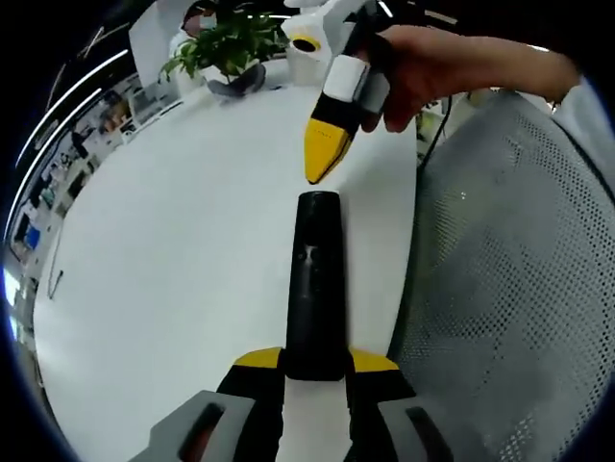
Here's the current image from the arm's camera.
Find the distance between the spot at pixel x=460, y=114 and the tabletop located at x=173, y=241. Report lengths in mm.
1203 millimeters.
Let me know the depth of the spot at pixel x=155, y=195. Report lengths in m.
0.229 meters.
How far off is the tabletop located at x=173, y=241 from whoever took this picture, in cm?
18.2 centimeters.
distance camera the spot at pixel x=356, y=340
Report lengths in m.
0.127 meters.
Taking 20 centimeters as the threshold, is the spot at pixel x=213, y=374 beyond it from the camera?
No.
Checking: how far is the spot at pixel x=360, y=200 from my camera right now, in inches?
7.5 inches.
